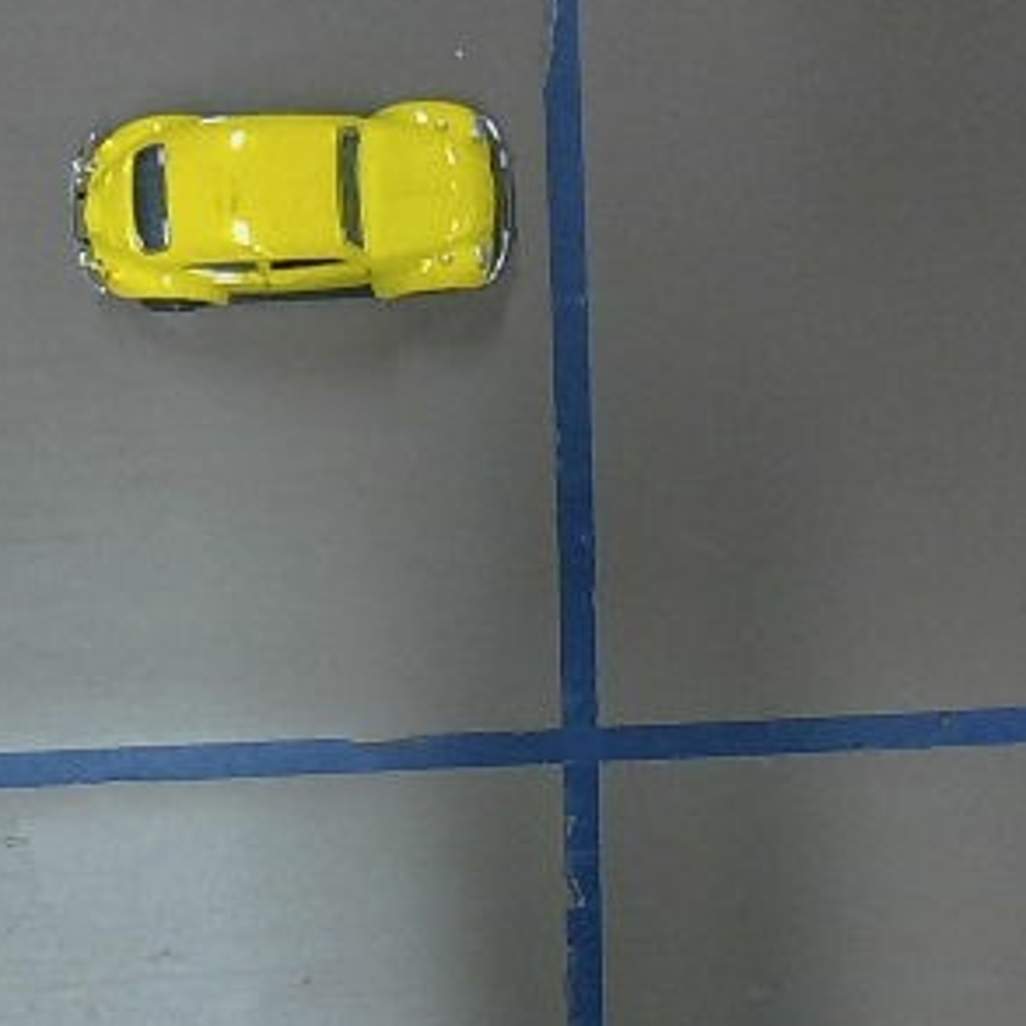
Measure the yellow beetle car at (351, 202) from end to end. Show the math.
Physical size ~ 11.4 cm
Opposite edges: (74, 218), (508, 194)
Apparent size = sqrt((508 - 74)**2 + (218 - 194)**2) = 435 px
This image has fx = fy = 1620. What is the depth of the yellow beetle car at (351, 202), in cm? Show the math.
Depth = focal length * physical size / apparent size = 1620 * 11.4 / 435 = 42.5 cm
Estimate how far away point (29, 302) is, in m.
0.439
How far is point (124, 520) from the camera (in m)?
0.446
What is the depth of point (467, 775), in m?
0.455
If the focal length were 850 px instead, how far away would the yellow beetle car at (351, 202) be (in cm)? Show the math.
Depth = focal length * physical size / apparent size = 850 * 11.4 / 435 = 22.3 cm
